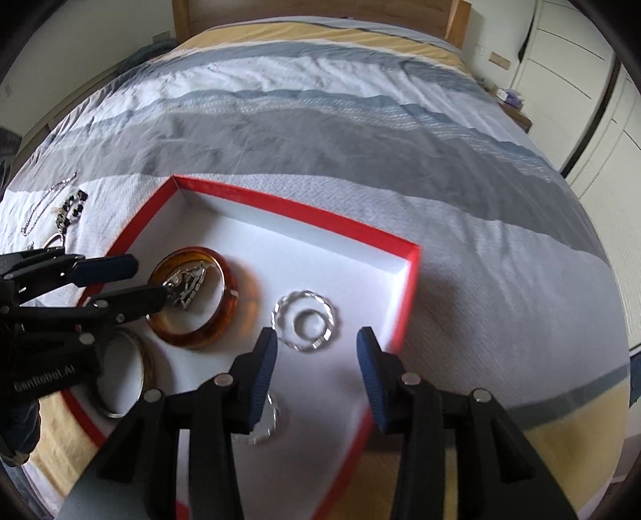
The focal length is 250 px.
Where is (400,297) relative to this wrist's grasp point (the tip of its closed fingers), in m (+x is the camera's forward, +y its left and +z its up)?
(0.018, -0.051, 0.019)

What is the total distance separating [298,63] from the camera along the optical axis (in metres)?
0.457

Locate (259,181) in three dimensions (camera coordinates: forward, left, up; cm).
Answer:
(20.8, 5.2, 7.9)

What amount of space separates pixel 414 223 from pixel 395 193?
1.42 inches

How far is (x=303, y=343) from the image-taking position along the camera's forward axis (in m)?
0.147

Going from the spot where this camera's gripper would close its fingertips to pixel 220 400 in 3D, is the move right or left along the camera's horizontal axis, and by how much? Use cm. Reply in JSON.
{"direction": "left", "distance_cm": 3.1}

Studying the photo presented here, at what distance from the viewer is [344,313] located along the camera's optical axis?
15.6 cm

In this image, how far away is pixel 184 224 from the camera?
185 mm

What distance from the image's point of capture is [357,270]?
0.169m

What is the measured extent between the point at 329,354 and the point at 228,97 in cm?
42.2

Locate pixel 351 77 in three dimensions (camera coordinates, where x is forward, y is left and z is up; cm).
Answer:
(40.0, -7.3, 40.8)

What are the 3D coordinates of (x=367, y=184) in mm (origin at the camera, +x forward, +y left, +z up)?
(213, -46, 78)

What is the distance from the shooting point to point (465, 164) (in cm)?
24.9

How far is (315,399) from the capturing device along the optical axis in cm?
13.0

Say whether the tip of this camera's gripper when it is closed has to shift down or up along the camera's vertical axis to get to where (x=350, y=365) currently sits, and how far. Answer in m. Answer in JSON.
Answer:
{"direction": "down", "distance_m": 0.022}

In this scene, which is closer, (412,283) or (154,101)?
(412,283)

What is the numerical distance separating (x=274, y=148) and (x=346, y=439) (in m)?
0.266

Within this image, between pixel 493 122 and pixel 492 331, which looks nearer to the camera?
pixel 492 331

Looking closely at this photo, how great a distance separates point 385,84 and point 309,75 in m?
0.157

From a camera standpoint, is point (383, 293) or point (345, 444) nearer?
point (345, 444)

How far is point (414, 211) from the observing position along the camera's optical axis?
0.198 metres

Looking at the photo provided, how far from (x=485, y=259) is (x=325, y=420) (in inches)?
7.17

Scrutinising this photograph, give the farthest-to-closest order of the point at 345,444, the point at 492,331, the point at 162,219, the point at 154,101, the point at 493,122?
1. the point at 493,122
2. the point at 154,101
3. the point at 162,219
4. the point at 492,331
5. the point at 345,444

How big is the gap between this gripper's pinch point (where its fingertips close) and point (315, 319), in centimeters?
2.5

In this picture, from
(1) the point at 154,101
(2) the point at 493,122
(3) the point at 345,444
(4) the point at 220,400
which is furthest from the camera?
(2) the point at 493,122

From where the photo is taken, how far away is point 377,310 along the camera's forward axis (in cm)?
15.6

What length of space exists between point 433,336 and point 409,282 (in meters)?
0.047
